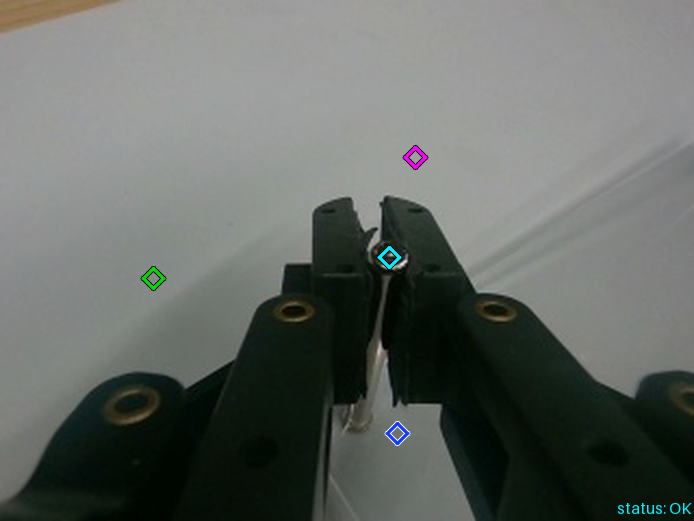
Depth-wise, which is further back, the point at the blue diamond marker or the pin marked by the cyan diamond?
The point at the blue diamond marker.
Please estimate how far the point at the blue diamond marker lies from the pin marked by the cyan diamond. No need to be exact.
6 cm.
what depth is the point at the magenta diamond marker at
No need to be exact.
18 cm.
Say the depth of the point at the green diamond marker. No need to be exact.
13 cm.
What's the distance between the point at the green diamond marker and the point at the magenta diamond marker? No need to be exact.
11 cm.
